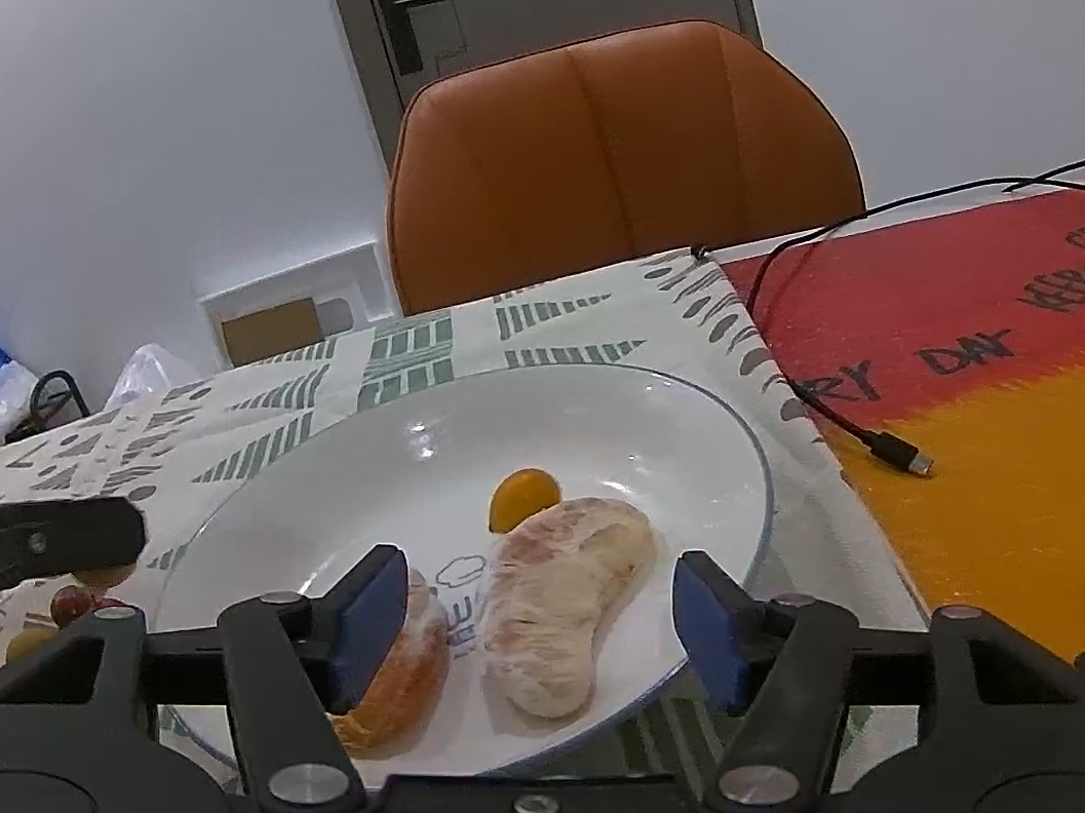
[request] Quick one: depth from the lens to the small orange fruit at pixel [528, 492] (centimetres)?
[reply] 26.7 centimetres from the camera.
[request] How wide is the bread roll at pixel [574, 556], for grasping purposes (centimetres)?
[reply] It's about 3.6 centimetres across.
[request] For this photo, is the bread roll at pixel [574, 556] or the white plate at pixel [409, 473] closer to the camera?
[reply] Pretty sure it's the bread roll.
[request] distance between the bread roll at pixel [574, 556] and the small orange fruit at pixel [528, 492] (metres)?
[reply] Estimated: 0.036 metres.
